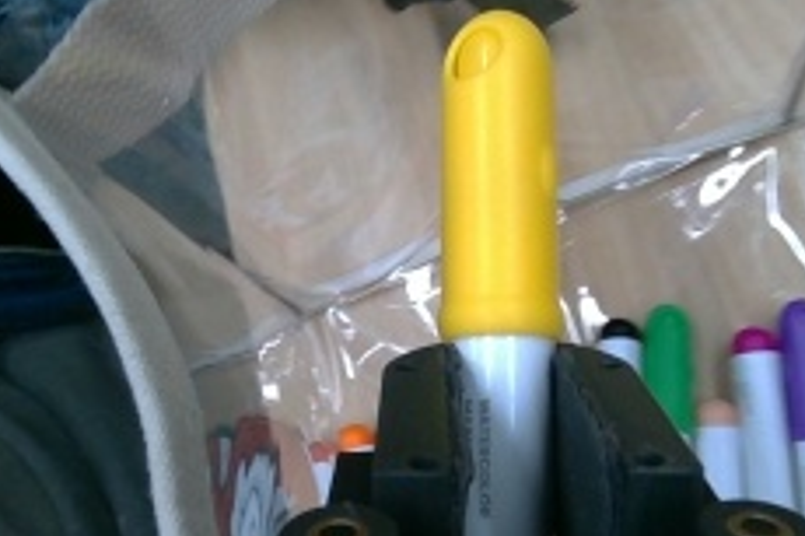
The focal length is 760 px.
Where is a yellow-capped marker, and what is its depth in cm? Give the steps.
Location: (502, 197)
Endpoints: (442, 175), (558, 175)
Size in pixels = 558 − 442 = 116 px
Physical size ≈ 2.0 cm
Distance from the camera = focal length × physical size / size in pixels = 760 × 2.0 / 116 = 13.1 cm
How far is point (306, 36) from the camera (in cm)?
32.6
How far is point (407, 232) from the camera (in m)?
0.299
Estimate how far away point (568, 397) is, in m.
0.099
